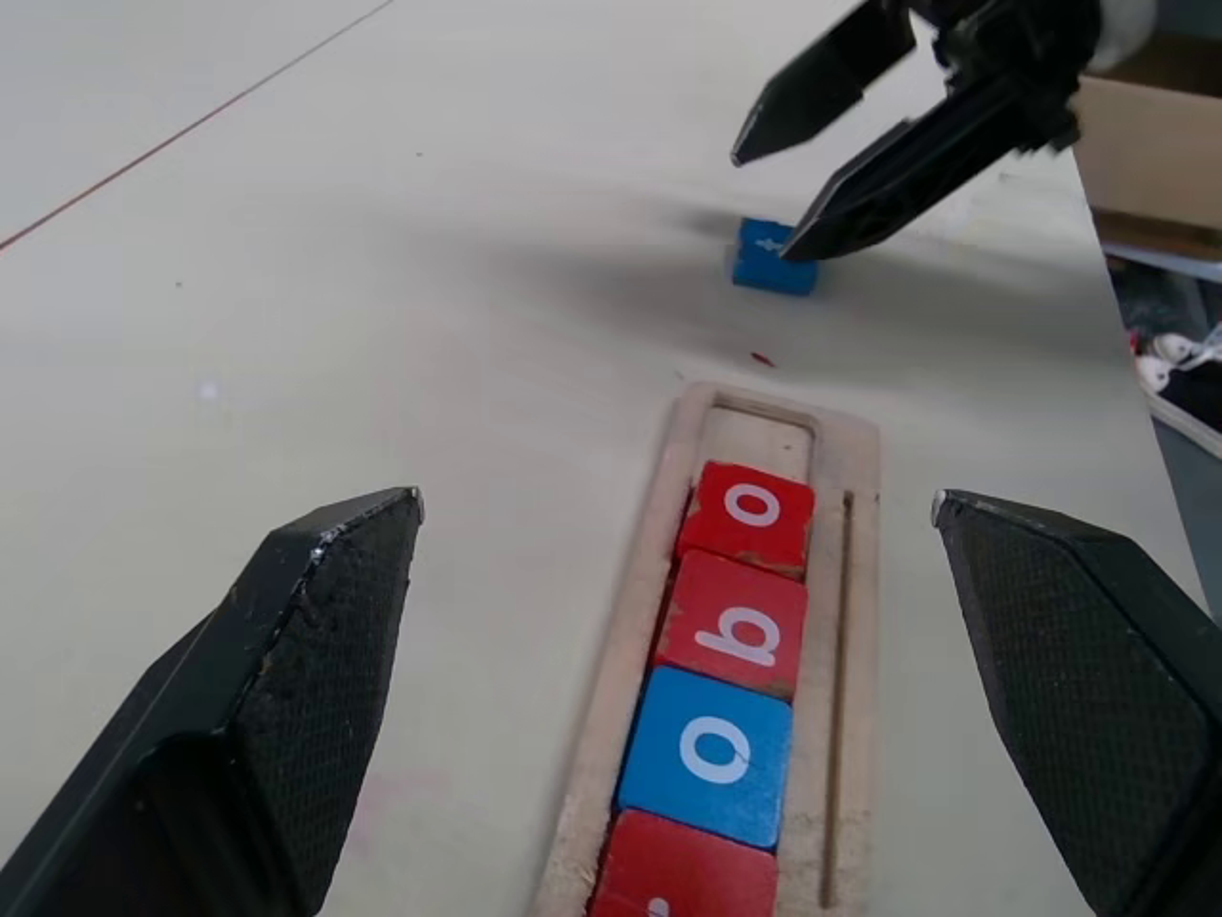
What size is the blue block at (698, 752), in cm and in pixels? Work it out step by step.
Actual span ≈ 2.9 cm
Endpoints: (635, 734), (784, 777)
Apparent span = √((784 − 635)² + (777 − 734)²) = 155 px
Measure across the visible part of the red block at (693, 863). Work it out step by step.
Actual span ≈ 3.0 cm
Endpoints: (604, 863), (776, 863)
Apparent span = 776 − 604 = 172 px
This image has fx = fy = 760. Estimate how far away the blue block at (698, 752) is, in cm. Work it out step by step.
Distance from the camera = focal length × actual span / apparent span = 760 × 2.9 / 155 = 14.2 cm
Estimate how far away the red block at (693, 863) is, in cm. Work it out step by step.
Distance from the camera = focal length × actual span / apparent span = 760 × 3.0 / 172 = 13.3 cm
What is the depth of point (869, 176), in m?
0.22
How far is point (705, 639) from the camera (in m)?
0.16
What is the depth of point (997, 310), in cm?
27.5
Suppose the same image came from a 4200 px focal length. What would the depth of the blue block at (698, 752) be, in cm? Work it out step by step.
Distance from the camera = focal length × actual span / apparent span = 4200 × 2.9 / 155 = 78.6 cm
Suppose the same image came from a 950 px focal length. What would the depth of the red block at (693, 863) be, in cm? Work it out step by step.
Distance from the camera = focal length × actual span / apparent span = 950 × 3.0 / 172 = 16.6 cm
